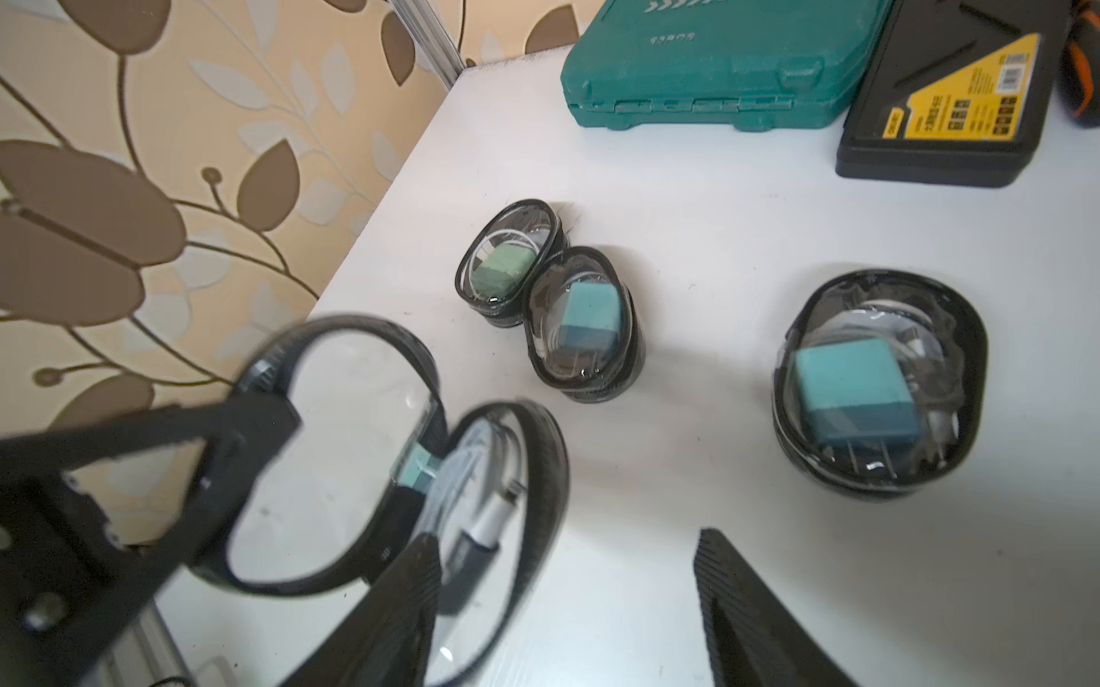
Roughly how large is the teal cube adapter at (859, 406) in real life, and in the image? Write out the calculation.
Real size ≈ 4.4 cm
Edge pixels: (849, 342), (865, 442)
Apparent size = √((865 - 849)² + (442 - 342)²) = 101 px
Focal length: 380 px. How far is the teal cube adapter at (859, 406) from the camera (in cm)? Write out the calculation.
Depth = focal length × real size / apparent size = 380 × 4.4 / 101 = 16.6 cm
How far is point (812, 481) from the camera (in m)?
0.197
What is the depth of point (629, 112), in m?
0.355
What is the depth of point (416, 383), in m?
0.180
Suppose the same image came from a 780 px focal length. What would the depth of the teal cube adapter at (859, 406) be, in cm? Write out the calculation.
Depth = focal length × real size / apparent size = 780 × 4.4 / 101 = 34.0 cm
